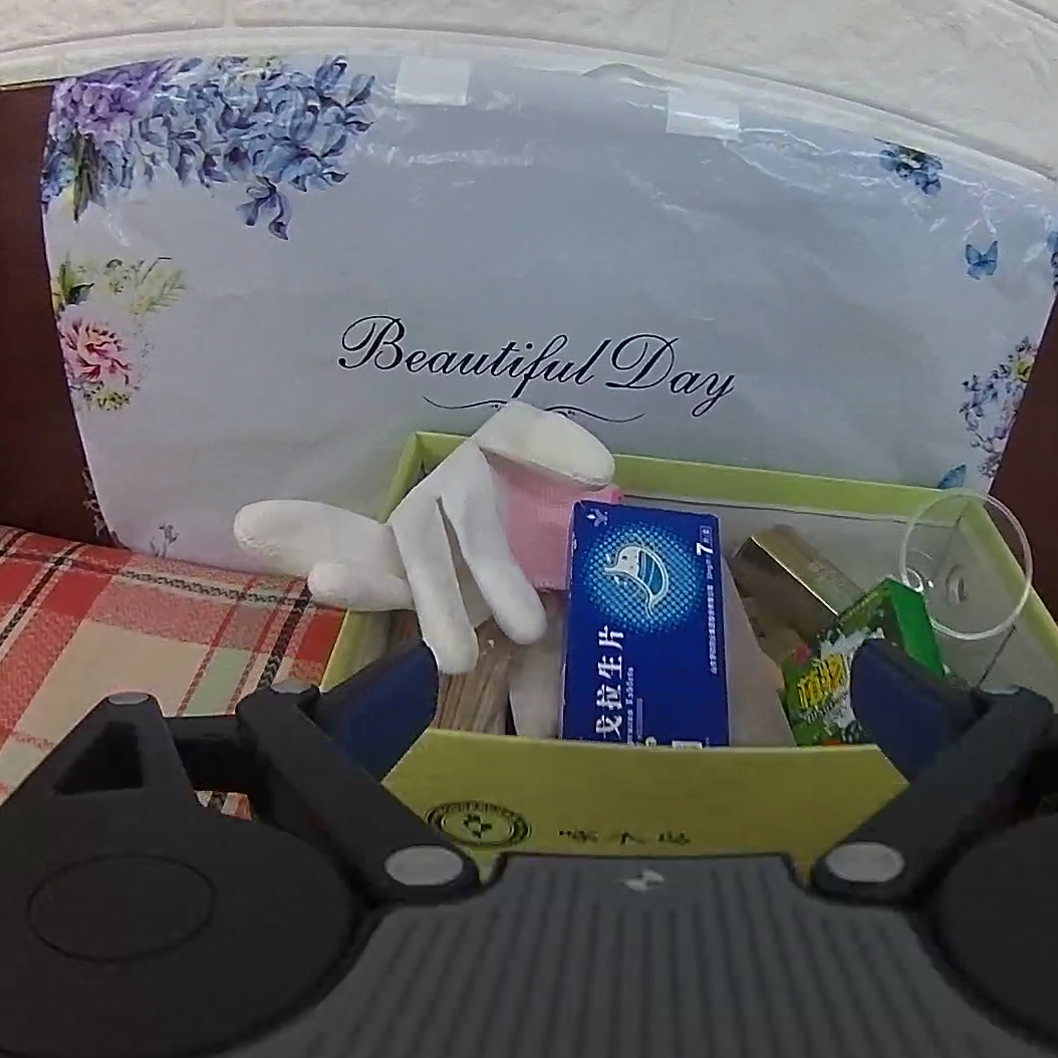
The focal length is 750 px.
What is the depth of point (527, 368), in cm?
31.9
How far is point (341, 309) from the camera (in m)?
0.295
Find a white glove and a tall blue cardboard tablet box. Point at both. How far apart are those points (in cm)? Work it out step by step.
White glove: at (359, 564), depth ≈ 21.8 cm
Tall blue cardboard tablet box: at (643, 631), depth ≈ 25.5 cm
Difference across the image ≈ 9.2 cm
Depth difference = 25.5 − 21.8 = 3.7 cm
Total distance = √(difference across the image² + depth difference²) = √(9.2² + 3.7²) = 9.9 cm
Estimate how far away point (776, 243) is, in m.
0.298
